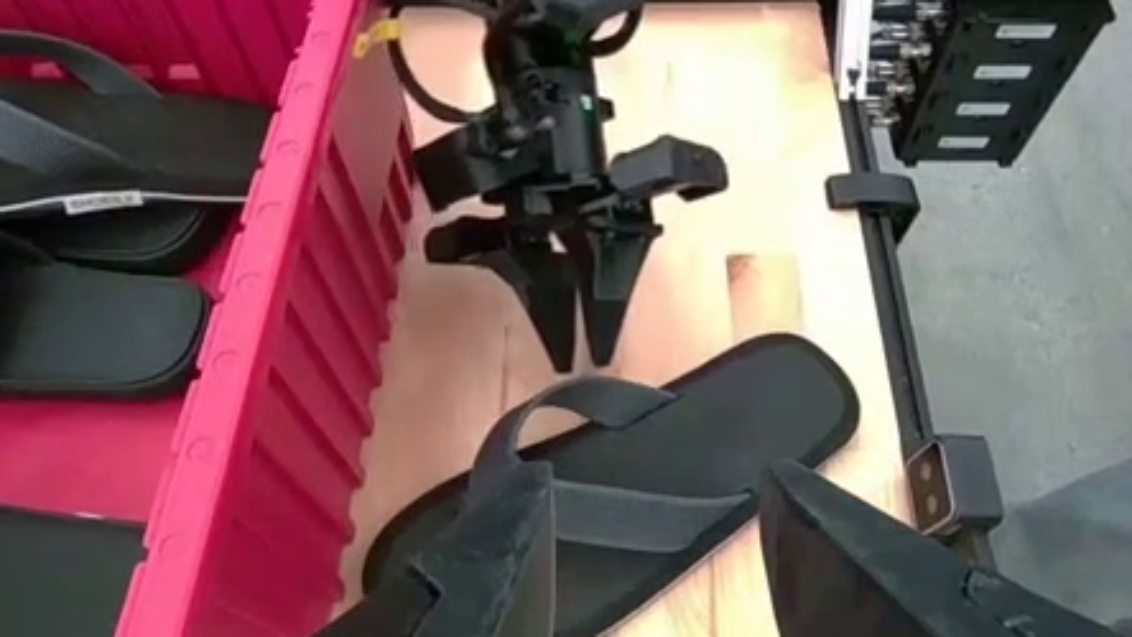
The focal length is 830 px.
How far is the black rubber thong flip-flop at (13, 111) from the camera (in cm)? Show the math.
Physical size ≈ 11.2 cm
Opposite edges: (10, 30), (18, 216)
Size in pixels = sqrt((18 - 10)^2 + (216 - 30)^2) = 186 px
Distance = focal length * physical size / size in pixels = 830 * 11.2 / 186 = 50.0 cm
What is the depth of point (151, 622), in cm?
24.4
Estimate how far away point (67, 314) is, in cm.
49.1
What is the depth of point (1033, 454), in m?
1.373
